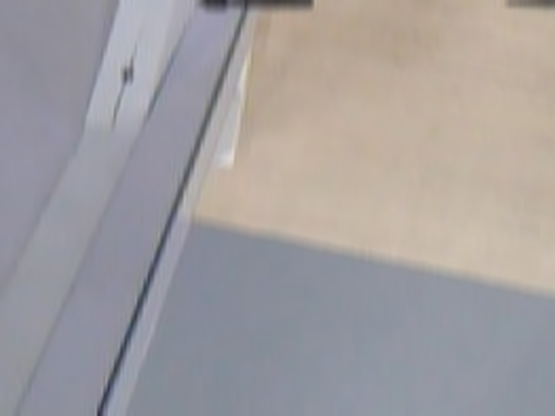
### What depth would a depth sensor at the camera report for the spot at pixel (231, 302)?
Approximately 155.9 centimeters

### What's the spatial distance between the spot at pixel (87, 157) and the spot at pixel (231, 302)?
Approximately 97.6 centimeters

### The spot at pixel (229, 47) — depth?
Approximately 67.6 centimeters

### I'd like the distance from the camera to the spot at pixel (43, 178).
Approximately 57.9 centimeters

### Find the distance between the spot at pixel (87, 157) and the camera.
Approximately 59.9 centimeters

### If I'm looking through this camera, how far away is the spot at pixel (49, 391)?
Approximately 47.3 centimeters

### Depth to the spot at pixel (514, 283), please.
Approximately 143.1 centimeters

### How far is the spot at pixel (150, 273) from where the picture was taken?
Approximately 53.0 centimeters

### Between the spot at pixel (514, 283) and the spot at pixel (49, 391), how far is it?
Approximately 104.9 centimeters

